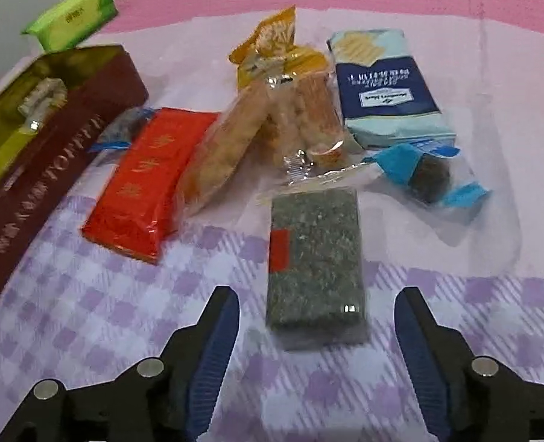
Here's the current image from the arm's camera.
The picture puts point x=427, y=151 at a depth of 15 centimetres.
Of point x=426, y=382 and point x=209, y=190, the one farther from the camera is point x=209, y=190.
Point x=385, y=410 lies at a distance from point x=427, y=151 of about 11 centimetres.
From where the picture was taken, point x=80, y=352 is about 16 centimetres away.
